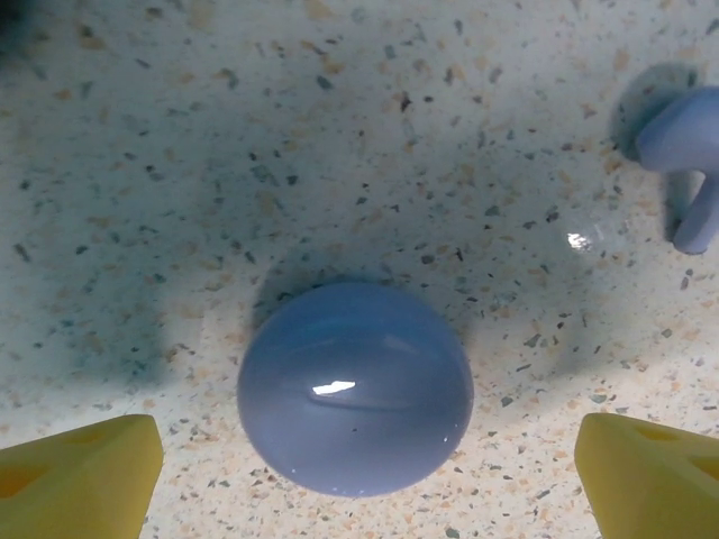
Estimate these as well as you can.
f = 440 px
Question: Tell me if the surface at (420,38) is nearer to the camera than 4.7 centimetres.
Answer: No.

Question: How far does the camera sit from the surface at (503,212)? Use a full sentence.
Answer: By my estimate, the surface at (503,212) is 9 centimetres from the camera.

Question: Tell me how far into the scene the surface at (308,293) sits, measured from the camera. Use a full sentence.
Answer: The distance between the lens and the surface at (308,293) is 9 centimetres.

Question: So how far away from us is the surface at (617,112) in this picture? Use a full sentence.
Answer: By my estimate, the surface at (617,112) is 8 centimetres from the camera.

